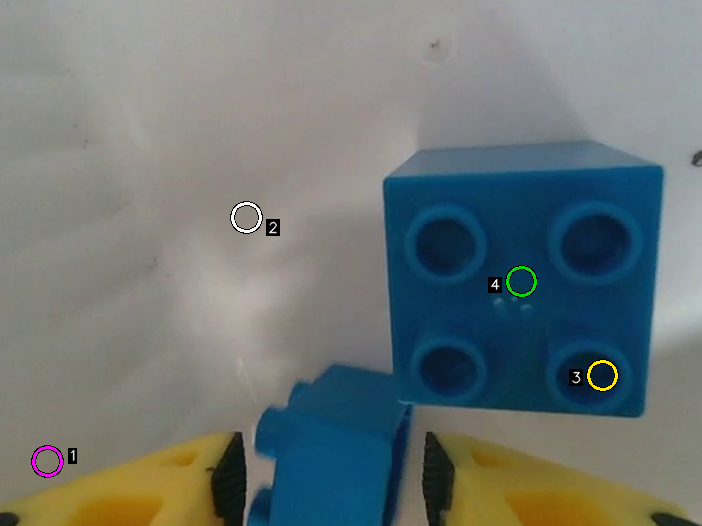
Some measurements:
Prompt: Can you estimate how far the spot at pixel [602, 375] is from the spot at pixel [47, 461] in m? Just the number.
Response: 0.085

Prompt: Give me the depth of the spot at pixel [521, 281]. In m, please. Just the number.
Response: 0.064

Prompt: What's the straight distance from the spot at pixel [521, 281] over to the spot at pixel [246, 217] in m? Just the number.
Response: 0.066

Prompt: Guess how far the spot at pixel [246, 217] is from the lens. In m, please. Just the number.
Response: 0.113

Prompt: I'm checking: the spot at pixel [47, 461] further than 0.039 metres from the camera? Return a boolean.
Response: True

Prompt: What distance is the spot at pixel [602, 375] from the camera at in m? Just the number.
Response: 0.065

